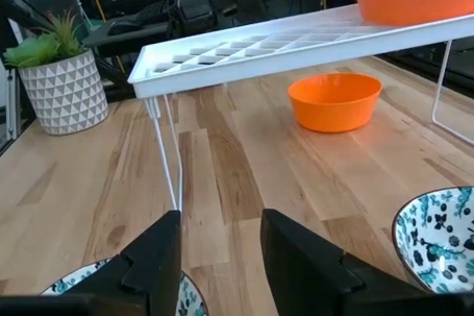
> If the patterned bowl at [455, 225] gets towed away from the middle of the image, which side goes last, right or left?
Left.
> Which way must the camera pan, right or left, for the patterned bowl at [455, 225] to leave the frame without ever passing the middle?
Left.
